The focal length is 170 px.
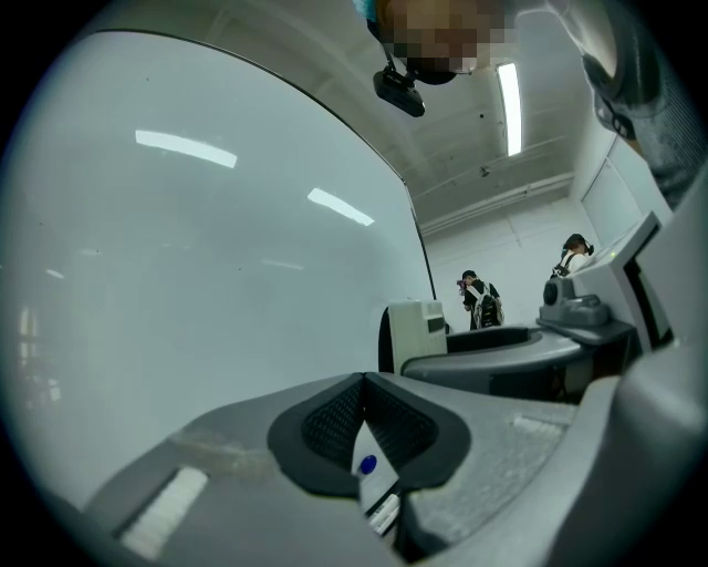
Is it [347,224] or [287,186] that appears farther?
[347,224]

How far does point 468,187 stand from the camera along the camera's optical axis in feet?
7.891

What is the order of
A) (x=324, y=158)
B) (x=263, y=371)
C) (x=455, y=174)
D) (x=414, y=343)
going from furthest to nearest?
(x=455, y=174) → (x=324, y=158) → (x=263, y=371) → (x=414, y=343)

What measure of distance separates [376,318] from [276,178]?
0.300m

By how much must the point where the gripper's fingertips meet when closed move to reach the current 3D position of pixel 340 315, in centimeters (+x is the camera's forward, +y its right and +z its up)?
(15.4, -3.3, 0.6)

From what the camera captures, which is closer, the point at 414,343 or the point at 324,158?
the point at 414,343

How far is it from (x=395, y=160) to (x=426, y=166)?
528 mm

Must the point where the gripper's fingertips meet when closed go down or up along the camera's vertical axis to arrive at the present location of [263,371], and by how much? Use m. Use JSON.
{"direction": "down", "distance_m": 0.044}

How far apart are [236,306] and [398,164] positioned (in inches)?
123.93

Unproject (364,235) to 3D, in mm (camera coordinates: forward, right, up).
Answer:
(347, 18, 107)

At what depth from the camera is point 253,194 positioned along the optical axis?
0.182 m

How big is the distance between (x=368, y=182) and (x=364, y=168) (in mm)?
45

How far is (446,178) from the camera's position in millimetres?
2400

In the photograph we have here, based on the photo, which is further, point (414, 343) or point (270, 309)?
point (270, 309)

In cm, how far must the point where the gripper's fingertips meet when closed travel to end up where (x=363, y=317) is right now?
19.3

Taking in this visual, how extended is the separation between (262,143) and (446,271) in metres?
3.466

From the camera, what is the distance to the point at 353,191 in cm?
34.7

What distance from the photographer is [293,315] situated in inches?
8.14

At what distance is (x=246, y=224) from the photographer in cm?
17.3

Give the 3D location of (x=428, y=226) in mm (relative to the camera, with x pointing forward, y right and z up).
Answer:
(3140, 1478, 1202)

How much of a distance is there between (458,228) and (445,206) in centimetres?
50.3

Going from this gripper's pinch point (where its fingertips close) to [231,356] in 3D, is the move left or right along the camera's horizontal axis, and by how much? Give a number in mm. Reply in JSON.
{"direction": "left", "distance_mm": 137}

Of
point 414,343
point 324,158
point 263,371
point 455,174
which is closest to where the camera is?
point 414,343

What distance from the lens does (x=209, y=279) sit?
0.455 ft

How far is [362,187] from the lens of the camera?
376 mm

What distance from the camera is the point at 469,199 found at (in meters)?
2.573

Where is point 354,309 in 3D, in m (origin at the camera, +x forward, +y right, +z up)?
(0.289, -0.003, -0.042)
